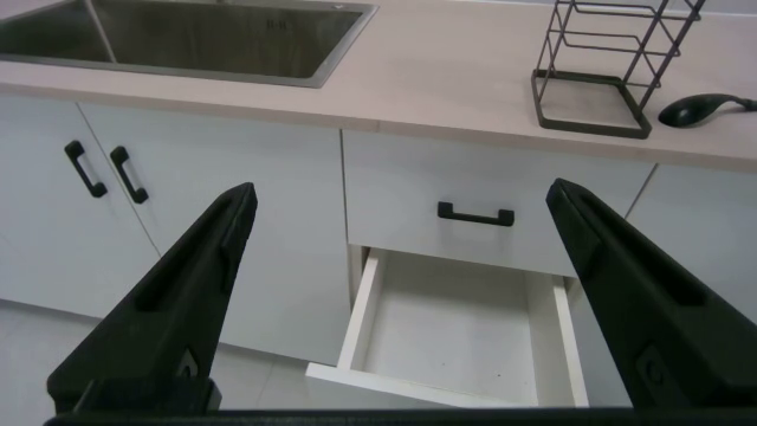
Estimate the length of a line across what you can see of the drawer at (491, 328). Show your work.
Physical size: about 33.6 cm
Edge pixels: (348, 328), (571, 328)
Size in pixels = 571 - 348 = 223 px
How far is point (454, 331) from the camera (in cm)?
71.6
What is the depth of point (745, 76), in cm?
58.5
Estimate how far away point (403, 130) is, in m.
0.459
